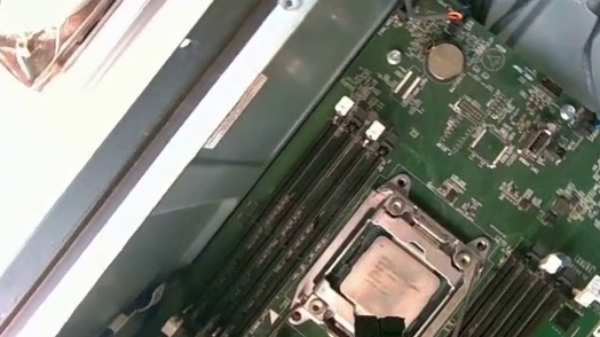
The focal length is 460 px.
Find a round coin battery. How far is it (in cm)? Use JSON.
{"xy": [444, 60], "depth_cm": 24.6}
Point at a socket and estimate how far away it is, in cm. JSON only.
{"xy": [331, 271], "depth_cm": 24.8}
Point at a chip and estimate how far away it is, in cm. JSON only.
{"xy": [387, 279], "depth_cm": 24.3}
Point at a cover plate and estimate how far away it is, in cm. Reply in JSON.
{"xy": [429, 232], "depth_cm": 24.5}
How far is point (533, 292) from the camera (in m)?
0.245
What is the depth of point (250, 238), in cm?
25.2
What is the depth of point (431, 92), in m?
0.252
